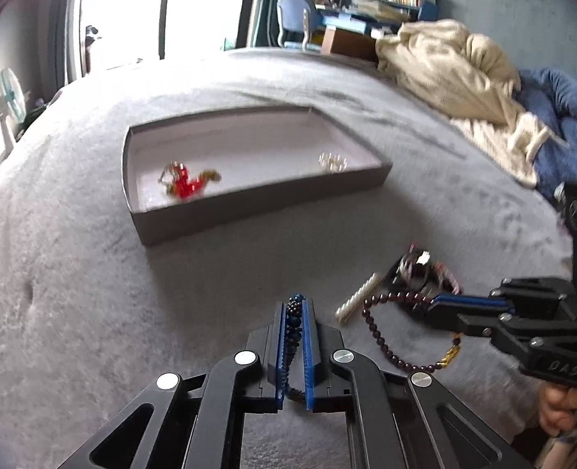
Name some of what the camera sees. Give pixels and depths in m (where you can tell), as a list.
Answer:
- dark blue bead bracelet [294, 318]
- grey tray [255, 206]: 0.221 m

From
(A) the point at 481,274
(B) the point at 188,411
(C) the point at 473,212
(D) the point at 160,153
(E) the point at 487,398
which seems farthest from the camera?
(C) the point at 473,212

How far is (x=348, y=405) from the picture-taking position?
63mm

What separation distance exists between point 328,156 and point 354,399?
0.310 m

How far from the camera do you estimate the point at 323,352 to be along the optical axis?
0.081m

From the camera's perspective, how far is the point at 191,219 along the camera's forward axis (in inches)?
7.55

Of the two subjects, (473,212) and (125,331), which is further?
(473,212)

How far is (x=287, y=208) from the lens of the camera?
0.245 metres

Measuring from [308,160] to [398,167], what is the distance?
146mm

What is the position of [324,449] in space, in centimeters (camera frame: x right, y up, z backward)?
(1.9, -11.5, -9.8)

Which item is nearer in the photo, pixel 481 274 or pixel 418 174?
pixel 481 274

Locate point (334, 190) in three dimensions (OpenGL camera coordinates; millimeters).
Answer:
(49, 47, -266)

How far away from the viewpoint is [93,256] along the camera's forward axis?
6.58 inches

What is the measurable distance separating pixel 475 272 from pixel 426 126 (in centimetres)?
57.8

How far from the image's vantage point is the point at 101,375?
0.107m

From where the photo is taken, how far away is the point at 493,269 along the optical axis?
9.44 inches

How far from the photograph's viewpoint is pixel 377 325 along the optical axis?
0.553 feet

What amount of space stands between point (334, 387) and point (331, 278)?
131 mm
